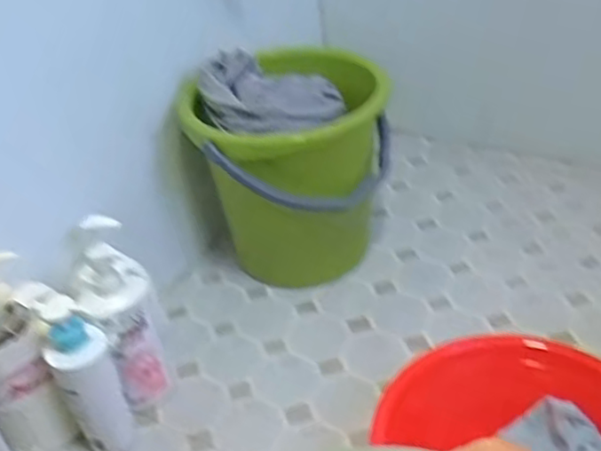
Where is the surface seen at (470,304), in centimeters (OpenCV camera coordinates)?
(27.3, 12.6, 108.2)

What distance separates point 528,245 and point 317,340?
17.08 inches

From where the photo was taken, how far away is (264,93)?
1058 millimetres

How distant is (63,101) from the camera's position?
0.992 metres

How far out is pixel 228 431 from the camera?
3.051 ft

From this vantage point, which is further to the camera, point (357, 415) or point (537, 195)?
point (537, 195)

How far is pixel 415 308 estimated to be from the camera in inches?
42.91

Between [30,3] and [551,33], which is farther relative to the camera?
[551,33]

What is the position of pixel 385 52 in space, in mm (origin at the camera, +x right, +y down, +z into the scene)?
(200, -404, 1591)

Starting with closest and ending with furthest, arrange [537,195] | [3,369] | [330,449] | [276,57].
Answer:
[3,369] → [330,449] → [276,57] → [537,195]

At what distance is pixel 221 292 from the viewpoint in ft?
3.850

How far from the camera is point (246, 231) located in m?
1.090

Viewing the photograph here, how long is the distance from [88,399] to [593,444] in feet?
2.036

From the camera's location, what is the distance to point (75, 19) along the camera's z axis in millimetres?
958

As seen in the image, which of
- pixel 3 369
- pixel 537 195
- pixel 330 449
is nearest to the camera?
pixel 3 369

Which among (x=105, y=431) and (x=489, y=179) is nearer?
(x=105, y=431)

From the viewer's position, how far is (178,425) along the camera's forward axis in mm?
946

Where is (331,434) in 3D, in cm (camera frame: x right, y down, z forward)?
(4.2, 28.4, 91.8)

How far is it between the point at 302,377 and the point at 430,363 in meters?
0.225

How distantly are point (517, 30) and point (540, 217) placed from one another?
0.368m

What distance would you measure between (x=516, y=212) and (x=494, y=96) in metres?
0.395

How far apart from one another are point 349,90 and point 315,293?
0.351m

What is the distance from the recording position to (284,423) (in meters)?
0.935
